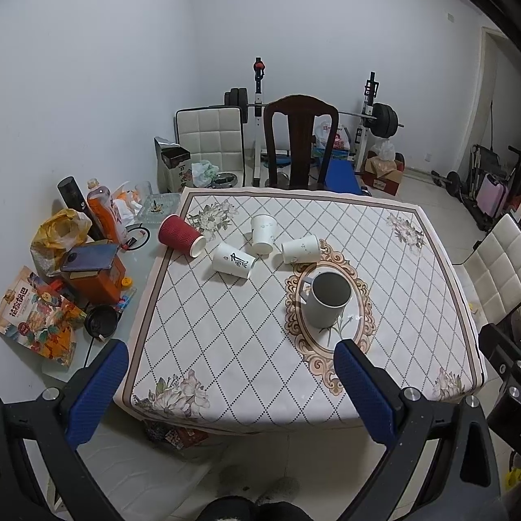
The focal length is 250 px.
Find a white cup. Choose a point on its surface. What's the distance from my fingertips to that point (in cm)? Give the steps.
Where the fingertips would meet: pixel (228, 332), depth ≈ 13.1 cm
White cup: pixel (228, 260), depth ≈ 57.1 cm
Forward = object depth − fingertip depth = 57.1 − 13.1 = 44.0 cm
Right of the fingertips ≈ 0.0 cm
Down from the fingertips ≈ -5.0 cm
Straight-line distance = √(forward² + right² + down²) = √(44.0² + 0.0² + (-5.0)²) = 44.3 cm
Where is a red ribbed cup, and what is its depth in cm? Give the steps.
Position in the image: (176, 234)
Opposite edges: (161, 225), (204, 246)
Span in pixels = √((204 − 161)² + (246 − 225)²) = 48 px
Actual span ≈ 12.6 cm
Depth = focal length × actual span ÷ span in pixels = 250 × 12.6 ÷ 48 = 65.6 cm
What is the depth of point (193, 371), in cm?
47.0
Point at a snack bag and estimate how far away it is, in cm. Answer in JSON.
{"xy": [34, 315], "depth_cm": 42.8}
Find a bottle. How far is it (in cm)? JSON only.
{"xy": [99, 199], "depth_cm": 57.9}
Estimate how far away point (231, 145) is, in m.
1.39
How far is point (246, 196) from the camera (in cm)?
81.4
